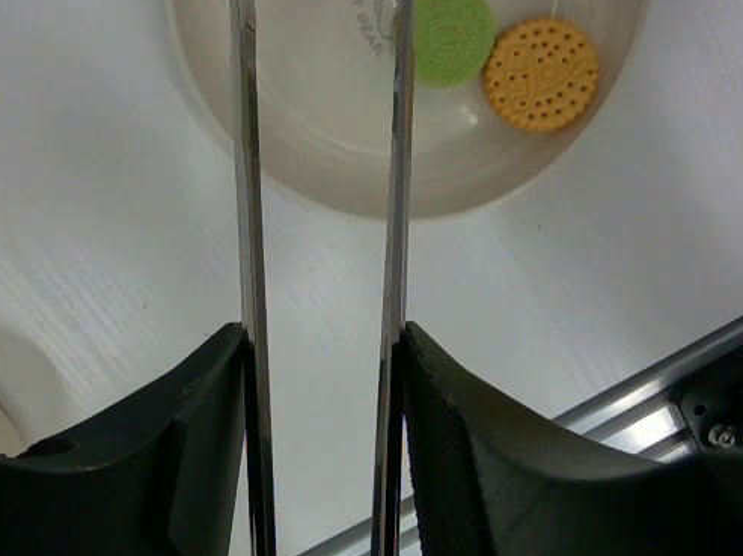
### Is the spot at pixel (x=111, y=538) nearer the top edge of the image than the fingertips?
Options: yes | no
no

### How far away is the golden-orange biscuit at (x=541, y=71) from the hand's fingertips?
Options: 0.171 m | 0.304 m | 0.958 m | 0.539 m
0.171 m

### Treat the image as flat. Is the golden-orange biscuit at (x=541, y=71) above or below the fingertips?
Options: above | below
above

